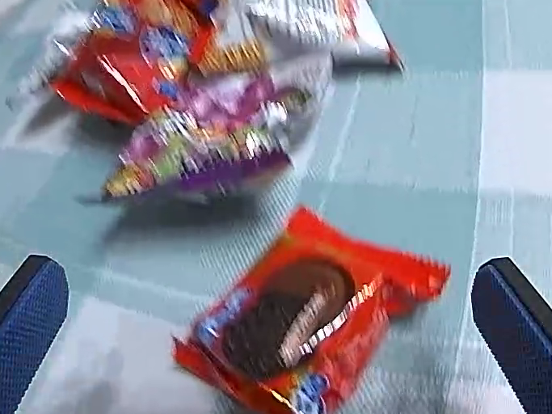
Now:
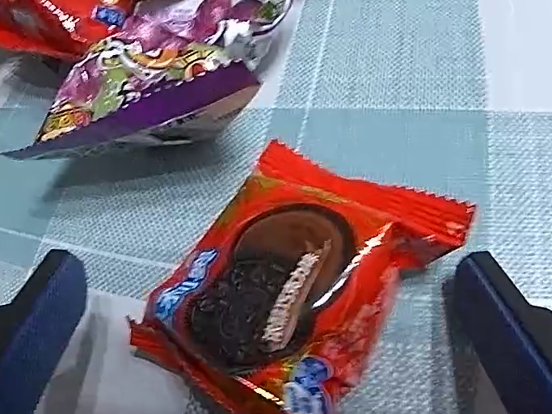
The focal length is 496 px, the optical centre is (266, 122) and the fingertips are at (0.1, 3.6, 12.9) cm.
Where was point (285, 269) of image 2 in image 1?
[297, 305]
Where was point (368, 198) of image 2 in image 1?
[369, 256]
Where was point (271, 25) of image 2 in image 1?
[304, 110]
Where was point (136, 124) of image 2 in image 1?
[191, 187]
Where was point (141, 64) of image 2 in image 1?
[197, 137]
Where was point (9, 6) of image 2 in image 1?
[80, 71]
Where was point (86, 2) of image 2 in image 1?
[148, 74]
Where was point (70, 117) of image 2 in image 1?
[135, 175]
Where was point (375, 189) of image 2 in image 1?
[376, 250]
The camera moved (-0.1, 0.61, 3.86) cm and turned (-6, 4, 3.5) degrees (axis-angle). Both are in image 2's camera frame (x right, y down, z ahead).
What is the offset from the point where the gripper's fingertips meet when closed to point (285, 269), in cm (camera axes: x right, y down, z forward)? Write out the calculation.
Match in image 1: (297, 305)
Lens distortion: too large to triangulate
Depth by eye ≈ 10.9 cm
Right of the camera = (x − centre x) × depth / focal length = (285 − 266) × 10.9 / 496 = 0.4 cm
Down from the camera = (y − centre y) × depth / focal length = (269 − 122) × 10.9 / 496 = 3.2 cm
Offset = (right, down, depth) − fingertips = (0.4, 3.2, 10.9) − (0.1, 3.6, 12.9) = (0.3, -0.4, -2.0) cm
Would closing now pinch that exact spot? yes
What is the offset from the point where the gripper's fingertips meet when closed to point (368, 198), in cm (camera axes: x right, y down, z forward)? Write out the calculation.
Match in image 1: (369, 256)
Lens distortion: too large to triangulate
Depth by eye ≈ 12.5 cm
Right of the camera = (x − centre x) × depth / focal length = (368 − 266) × 12.5 / 496 = 2.6 cm
Down from the camera = (y − centre y) × depth / focal length = (198 − 122) × 12.5 / 496 = 1.9 cm
Offset = (right, down, depth) − fingertips = (2.6, 1.9, 12.5) − (0.1, 3.6, 12.9) = (2.5, -1.7, -0.4) cm
Would closing now pinch that exact spot? maybe
